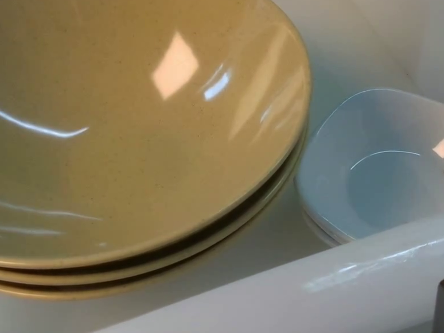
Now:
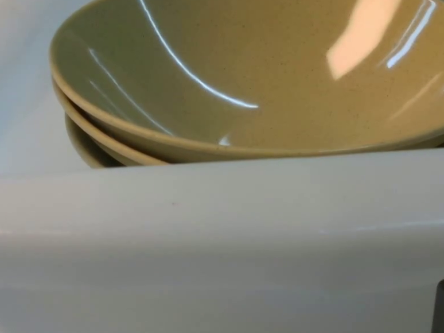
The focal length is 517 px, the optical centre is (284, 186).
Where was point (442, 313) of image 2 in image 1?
on the gripper
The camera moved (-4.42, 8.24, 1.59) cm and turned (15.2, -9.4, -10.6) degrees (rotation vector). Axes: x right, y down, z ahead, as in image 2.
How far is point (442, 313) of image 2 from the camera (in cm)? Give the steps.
Same point in image 1: it moves with the camera, so can't triangulate
Depth by eye ≈ 11.2 cm
